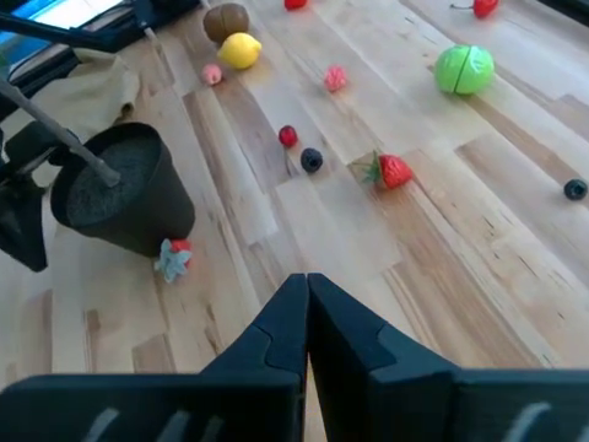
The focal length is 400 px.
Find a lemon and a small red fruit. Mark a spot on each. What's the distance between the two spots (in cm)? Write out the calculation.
Lemon: at (238, 53), depth ≈ 50.9 cm
Small red fruit: at (287, 135), depth ≈ 43.0 cm
Offset in the image plane ≈ 13.7 cm
Depth offset = 50.9 - 43.0 = 7.9 cm
Total distance = √(offset in the image plane² + depth offset²) = √(13.7² + 7.9²) = 15.8 cm
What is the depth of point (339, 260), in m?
0.349
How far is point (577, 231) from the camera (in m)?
0.298
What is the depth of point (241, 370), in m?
0.058
